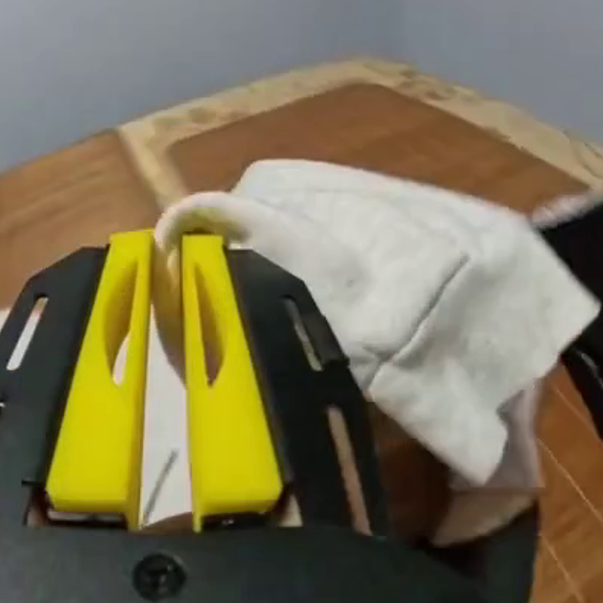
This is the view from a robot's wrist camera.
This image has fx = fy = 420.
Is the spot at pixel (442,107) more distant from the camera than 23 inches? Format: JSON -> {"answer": true}
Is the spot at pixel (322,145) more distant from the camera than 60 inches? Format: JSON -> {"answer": false}
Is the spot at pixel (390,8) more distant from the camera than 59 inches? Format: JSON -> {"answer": true}
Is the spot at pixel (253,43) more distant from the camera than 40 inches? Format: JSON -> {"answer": true}
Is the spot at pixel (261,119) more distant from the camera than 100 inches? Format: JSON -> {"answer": false}
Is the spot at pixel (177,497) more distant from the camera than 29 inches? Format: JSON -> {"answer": false}
